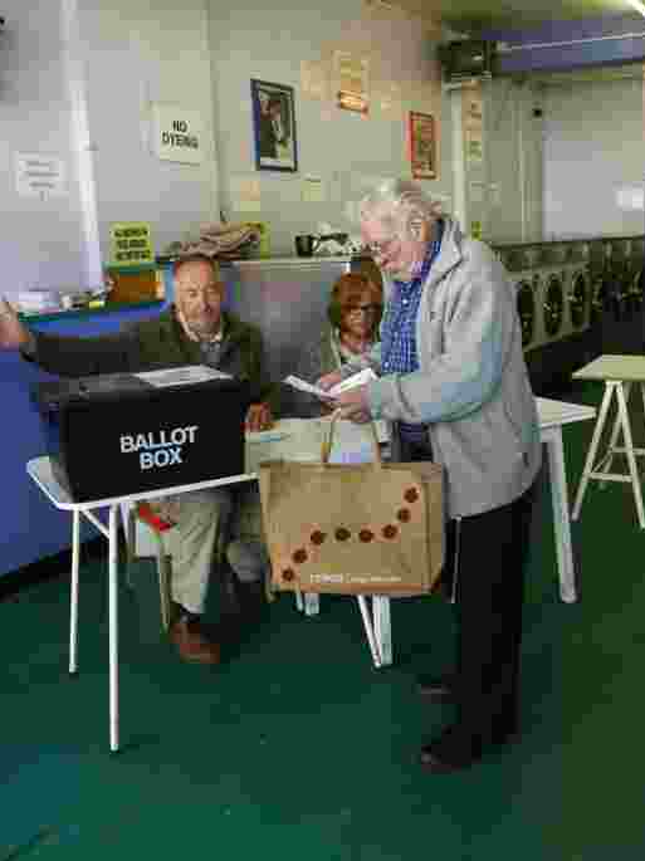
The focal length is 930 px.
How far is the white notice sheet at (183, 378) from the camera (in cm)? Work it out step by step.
Endpoints: (133, 375), (232, 378)
True span ≈ 27.9 cm
Apparent span = √((232 - 133)² + (378 - 375)²) = 99 px
Depth = focal length · true span / apparent span = 930 · 27.9 / 99 = 262.1 cm
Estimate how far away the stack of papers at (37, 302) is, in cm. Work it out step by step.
Endpoints: (7, 301), (60, 299)
True span ≈ 22.8 cm
Apparent span = √((60 - 7)² + (301 - 299)²) = 53 px
Depth = focal length · true span / apparent span = 930 · 22.8 / 53 = 400.1 cm
